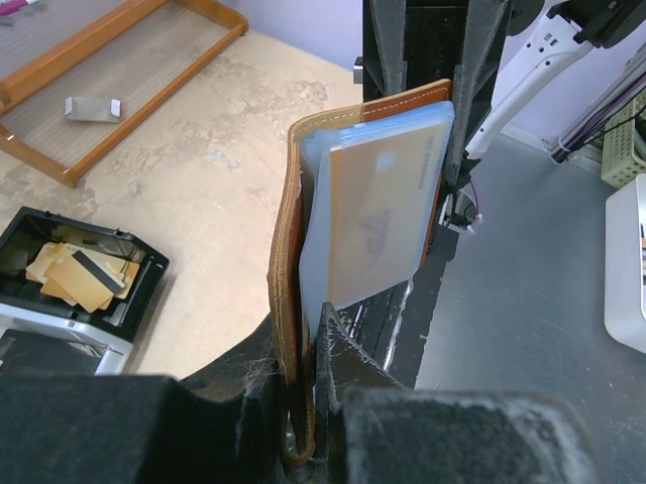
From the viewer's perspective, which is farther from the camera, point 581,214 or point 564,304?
point 581,214

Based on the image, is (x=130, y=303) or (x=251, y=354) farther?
(x=130, y=303)

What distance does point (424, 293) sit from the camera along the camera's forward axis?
0.625 metres

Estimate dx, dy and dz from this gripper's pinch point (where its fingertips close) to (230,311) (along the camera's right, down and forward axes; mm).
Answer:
(-130, 68, 407)

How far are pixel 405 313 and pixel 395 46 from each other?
1.569 feet

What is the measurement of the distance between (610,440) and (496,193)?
44.1 cm

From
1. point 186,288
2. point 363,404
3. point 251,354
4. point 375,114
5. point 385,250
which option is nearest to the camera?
point 363,404

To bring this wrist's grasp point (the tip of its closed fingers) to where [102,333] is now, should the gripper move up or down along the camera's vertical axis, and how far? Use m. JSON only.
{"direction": "down", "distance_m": 0.077}

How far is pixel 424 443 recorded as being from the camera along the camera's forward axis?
1.19 inches

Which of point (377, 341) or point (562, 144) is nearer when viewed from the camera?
point (377, 341)

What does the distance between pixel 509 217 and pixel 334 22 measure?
1.741ft

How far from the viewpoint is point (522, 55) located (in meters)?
0.492

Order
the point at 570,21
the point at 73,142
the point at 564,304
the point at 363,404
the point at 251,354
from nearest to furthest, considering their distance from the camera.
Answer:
the point at 363,404 → the point at 251,354 → the point at 570,21 → the point at 73,142 → the point at 564,304

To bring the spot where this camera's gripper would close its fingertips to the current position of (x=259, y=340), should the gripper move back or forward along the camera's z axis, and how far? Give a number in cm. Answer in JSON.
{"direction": "back", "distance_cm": 4.6}

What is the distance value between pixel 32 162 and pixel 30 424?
2.326 feet

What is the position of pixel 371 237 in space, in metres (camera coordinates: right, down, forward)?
(0.019, -0.003, 0.169)

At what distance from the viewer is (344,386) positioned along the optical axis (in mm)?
33

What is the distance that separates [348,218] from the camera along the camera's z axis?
0.508ft

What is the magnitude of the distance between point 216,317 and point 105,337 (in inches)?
5.51

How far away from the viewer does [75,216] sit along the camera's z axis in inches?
22.54

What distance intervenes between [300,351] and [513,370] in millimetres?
597

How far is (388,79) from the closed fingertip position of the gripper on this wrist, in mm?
109

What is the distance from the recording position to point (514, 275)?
677mm

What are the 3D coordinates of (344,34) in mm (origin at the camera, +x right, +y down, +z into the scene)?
(35, -444, 821)

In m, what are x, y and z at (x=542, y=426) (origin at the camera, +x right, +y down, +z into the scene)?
(0.018, 0.015, 0.032)

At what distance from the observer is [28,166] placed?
593mm

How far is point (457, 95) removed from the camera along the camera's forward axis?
0.536 feet
